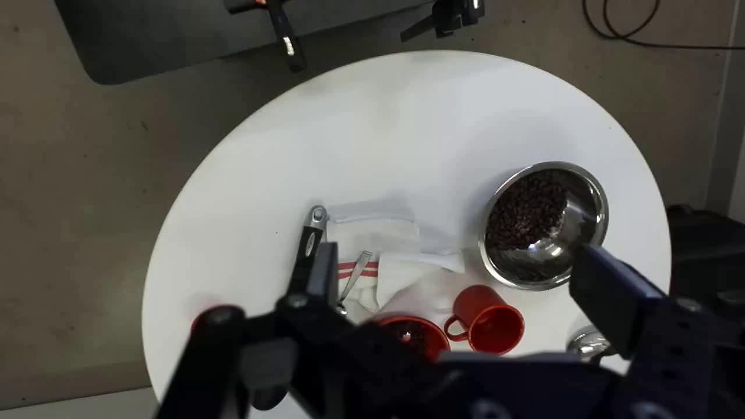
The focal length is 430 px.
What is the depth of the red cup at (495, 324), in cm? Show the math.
Real span: about 10.9 cm
Endpoints: (453, 305), (521, 336)
Span in the image = sqrt((521 - 453)^2 + (336 - 305)^2) = 75 px
Distance = focal length * real span / span in the image = 430 * 10.9 / 75 = 62.5 cm
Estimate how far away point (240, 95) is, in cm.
130.6
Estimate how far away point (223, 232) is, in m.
0.630
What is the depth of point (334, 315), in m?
0.112
